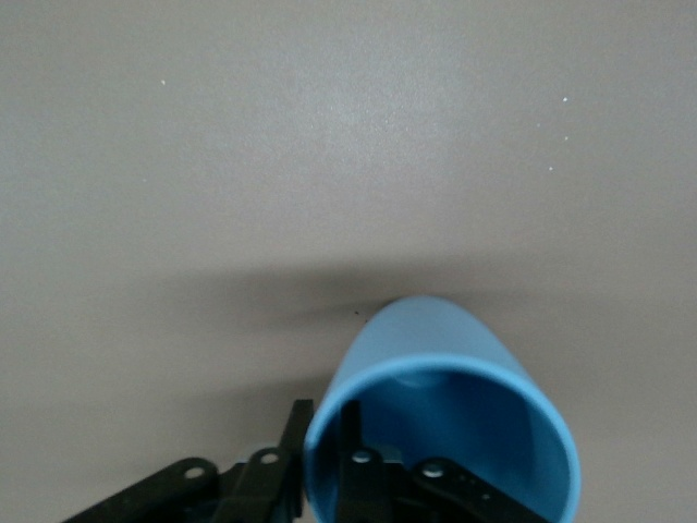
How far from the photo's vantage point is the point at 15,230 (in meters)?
0.202

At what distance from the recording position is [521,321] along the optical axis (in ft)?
0.701

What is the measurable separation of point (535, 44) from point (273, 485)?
0.672 feet

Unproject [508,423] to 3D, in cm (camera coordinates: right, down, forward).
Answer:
(6.3, 6.3, 16.9)

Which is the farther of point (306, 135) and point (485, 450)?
point (306, 135)

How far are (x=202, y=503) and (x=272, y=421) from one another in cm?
11.7

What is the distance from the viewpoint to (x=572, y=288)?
0.691 ft

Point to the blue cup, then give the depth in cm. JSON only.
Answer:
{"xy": [436, 343], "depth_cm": 14.1}

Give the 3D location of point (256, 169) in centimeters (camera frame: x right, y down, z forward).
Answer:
(-4.5, -4.6, 19.8)

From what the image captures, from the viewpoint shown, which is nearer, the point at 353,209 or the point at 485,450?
the point at 485,450

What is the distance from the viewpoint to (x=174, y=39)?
0.188 m

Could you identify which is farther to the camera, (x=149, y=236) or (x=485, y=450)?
(x=149, y=236)

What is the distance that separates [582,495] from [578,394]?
2.38 inches

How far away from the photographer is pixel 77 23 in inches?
7.32

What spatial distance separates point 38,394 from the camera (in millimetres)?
218

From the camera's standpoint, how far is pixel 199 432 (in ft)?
0.730

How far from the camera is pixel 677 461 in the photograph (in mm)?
229

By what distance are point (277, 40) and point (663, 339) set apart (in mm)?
241
